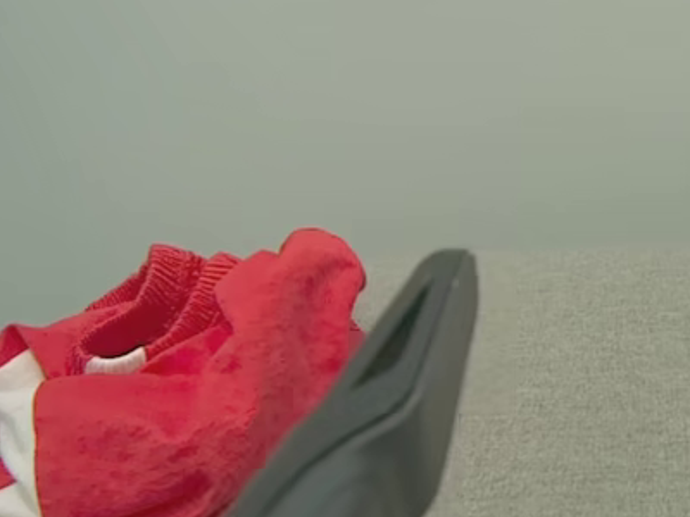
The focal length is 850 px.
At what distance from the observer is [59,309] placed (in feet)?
3.352

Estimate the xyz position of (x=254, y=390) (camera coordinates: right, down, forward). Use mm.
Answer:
(-31, 49, 345)

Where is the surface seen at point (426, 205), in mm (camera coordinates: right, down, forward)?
(81, -53, 866)

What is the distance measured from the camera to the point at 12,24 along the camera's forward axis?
894 millimetres

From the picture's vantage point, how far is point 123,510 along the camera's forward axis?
0.335 metres

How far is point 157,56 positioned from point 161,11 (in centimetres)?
4.2

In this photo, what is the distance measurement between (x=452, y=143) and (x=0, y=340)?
20.23 inches

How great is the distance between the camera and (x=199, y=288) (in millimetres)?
413

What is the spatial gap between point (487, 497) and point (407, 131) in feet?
1.835

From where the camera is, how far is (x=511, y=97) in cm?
79.6

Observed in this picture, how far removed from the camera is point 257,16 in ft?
2.718

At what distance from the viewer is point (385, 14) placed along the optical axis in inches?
31.34

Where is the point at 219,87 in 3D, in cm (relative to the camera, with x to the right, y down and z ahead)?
(-11.2, -16.3, 86.8)

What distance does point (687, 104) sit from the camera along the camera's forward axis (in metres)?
0.752

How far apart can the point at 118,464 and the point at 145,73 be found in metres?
0.609

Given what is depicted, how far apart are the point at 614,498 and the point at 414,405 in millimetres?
246

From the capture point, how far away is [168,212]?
94.1 centimetres
